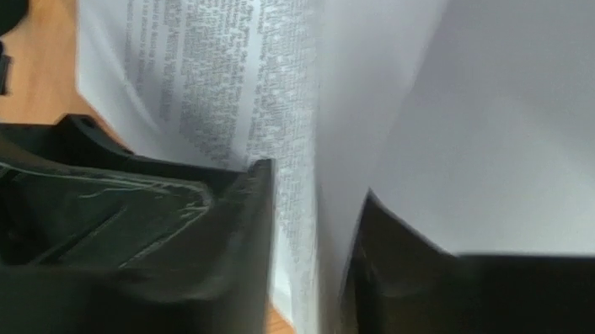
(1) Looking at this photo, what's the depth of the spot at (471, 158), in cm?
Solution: 17.3 cm
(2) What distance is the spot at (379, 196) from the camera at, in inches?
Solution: 8.1 in
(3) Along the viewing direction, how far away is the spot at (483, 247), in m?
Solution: 0.183 m
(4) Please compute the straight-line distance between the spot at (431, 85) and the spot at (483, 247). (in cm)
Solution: 5.7 cm
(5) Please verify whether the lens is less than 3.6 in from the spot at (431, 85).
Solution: No
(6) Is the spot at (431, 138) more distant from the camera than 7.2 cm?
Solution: Yes
